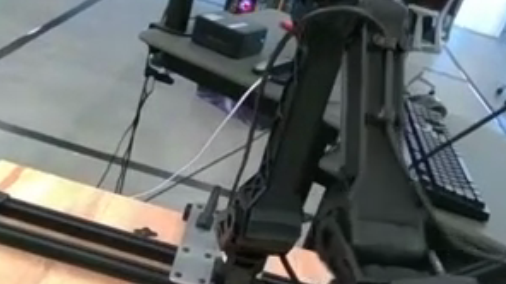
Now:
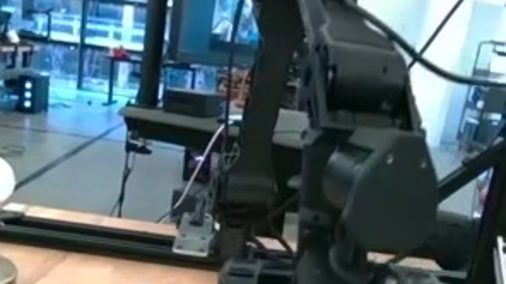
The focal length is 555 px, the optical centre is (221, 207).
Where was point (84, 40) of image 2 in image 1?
out of view
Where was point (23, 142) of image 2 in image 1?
out of view
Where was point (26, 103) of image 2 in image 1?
out of view
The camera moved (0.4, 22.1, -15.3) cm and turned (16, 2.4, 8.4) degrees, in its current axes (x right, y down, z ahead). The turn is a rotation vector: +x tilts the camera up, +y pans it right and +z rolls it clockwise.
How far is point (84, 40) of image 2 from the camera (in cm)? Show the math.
Match in image 1: out of view, so can't triangulate
Estimated depth ≈ 559.6 cm
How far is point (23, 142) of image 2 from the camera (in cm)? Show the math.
Match in image 1: out of view, so can't triangulate
Estimated depth ≈ 510.4 cm
